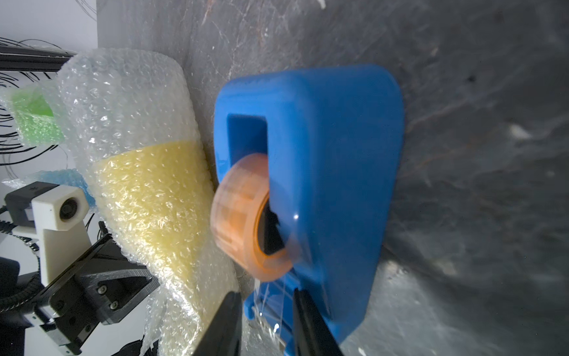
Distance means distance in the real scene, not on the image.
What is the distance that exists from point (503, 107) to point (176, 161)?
0.187m

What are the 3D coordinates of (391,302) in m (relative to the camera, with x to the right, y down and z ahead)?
(0.048, 0.052, 0.103)

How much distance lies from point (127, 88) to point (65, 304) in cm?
18.6

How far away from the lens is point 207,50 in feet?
0.551

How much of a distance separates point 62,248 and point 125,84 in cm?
15.6

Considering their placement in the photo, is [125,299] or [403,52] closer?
[403,52]

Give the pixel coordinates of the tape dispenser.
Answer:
(332, 151)

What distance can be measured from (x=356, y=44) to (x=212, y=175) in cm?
16.3

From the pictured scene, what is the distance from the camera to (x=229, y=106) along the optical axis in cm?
8.0

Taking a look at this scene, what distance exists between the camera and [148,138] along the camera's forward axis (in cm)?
16.3

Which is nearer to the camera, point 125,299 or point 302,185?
point 302,185

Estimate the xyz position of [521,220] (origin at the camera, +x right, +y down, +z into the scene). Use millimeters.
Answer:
(67, 11, 68)

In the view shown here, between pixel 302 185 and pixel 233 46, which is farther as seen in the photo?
pixel 233 46

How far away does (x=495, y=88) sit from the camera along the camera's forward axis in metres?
0.065

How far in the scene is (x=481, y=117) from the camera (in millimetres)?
69

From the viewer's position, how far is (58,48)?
602 mm

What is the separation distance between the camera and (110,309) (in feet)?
0.666

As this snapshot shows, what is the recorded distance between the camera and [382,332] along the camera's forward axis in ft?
0.362
